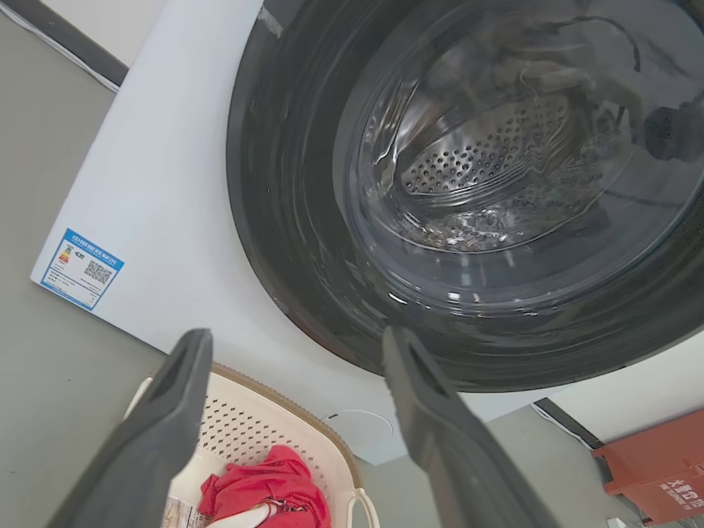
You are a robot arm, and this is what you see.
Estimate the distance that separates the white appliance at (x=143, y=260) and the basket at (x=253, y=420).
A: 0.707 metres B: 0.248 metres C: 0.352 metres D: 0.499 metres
B
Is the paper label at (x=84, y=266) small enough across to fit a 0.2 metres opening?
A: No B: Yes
B
